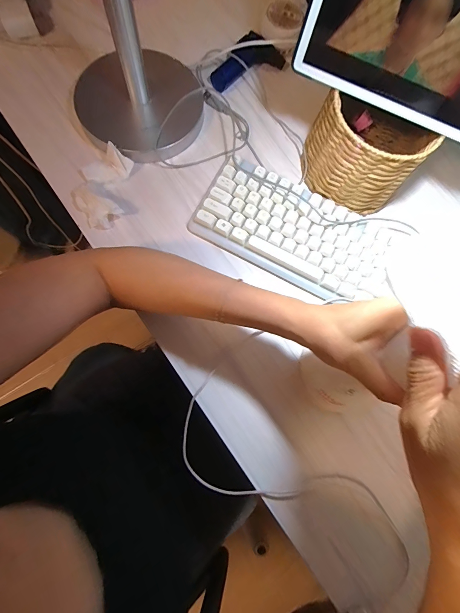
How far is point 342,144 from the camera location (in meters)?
0.350

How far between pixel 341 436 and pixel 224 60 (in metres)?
0.552

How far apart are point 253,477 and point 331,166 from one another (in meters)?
0.391

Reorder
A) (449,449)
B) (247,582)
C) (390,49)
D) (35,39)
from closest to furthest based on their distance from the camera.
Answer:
(449,449) < (390,49) < (35,39) < (247,582)

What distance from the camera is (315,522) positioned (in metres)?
0.342

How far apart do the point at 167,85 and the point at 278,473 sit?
0.542m

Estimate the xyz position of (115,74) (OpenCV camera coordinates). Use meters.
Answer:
(-0.184, -0.373, 0.479)

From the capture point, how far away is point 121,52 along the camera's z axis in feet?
1.218

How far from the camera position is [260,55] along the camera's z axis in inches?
18.74

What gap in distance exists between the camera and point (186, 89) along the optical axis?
0.432 m

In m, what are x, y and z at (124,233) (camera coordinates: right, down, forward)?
(-0.143, -0.100, 0.406)

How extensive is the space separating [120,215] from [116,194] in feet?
0.098

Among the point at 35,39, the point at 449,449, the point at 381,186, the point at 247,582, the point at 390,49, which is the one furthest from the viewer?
the point at 247,582

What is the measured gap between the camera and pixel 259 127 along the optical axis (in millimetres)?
481

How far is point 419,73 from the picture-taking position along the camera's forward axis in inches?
11.82

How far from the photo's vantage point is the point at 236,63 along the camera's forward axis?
45.7cm

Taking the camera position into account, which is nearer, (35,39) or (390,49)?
(390,49)

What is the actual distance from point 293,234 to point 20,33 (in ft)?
1.728

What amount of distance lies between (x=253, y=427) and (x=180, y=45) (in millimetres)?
646

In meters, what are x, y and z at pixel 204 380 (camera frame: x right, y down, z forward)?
(-0.031, 0.089, 0.356)

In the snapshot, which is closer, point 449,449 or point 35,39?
point 449,449

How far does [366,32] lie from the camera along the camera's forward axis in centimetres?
28.9

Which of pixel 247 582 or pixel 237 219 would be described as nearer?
pixel 237 219
